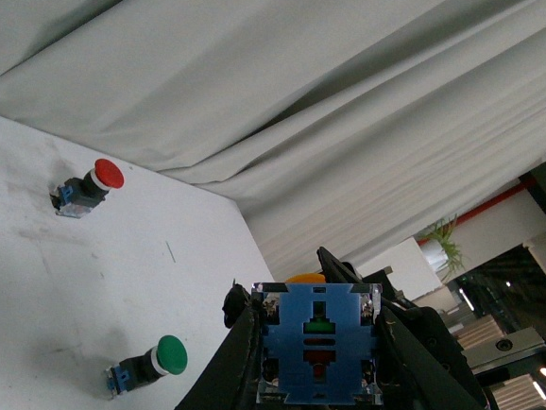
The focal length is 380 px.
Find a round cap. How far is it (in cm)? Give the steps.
Location: (172, 357)
Endpoints: (172, 335), (172, 373)
Size in the image = 373 - 335 = 38 px
Real size ~ 3.5 cm
Distance from the camera = focal length * real size / size in the image = 380 * 3.5 / 38 = 35.0 cm
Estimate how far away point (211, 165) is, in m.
0.709
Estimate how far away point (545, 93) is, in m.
1.007
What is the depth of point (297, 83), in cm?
57.5
